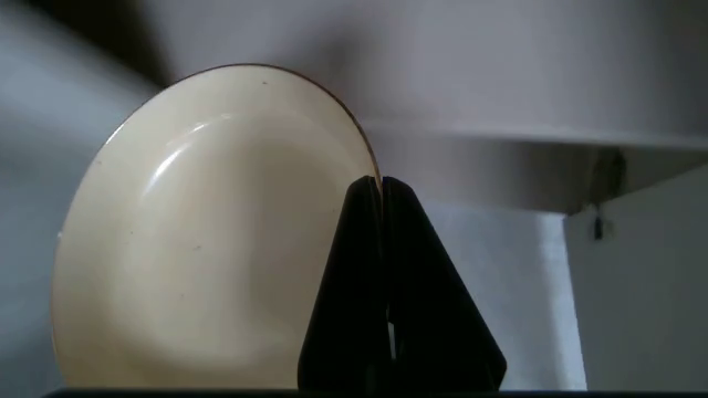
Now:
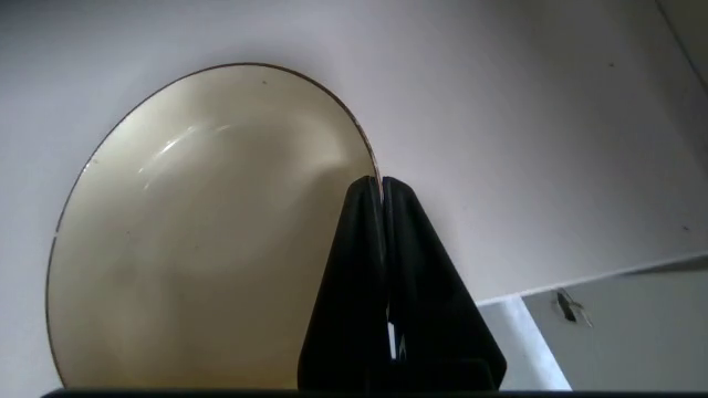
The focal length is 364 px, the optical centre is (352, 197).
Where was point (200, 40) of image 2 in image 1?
out of view
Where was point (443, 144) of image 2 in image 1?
[565, 28]
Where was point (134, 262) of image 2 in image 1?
[361, 49]
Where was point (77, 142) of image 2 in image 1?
out of view
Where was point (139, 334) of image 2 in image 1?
[357, 85]
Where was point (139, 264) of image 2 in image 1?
[363, 51]
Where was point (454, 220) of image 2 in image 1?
[554, 73]
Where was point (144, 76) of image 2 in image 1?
out of view
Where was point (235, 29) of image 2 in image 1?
out of view
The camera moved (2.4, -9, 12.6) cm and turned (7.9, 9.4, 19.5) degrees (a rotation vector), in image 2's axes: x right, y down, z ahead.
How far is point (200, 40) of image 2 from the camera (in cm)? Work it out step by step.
Same point in image 1: out of view, so can't triangulate
Depth ≈ 18.3 cm
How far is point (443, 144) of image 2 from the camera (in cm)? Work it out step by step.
Same point in image 1: (565, 28)
Lens distortion: small
Corrected for the turn = (565, 28) rotated by (-7.9, -9.4, -19.5) degrees = (432, 50)
Parallax in y = 50 - 144 = -94 px
Pixels from centre = 50 - 197 = -147 px
Depth = (focal length · move down - pixels from centre · move ahead) / parallax = (364 · (-9) - (-147) · 12.6) / (-94) = (-3276 - (-1852.2)) / (-94) = -1423.8 / (-94) = 15.1 cm
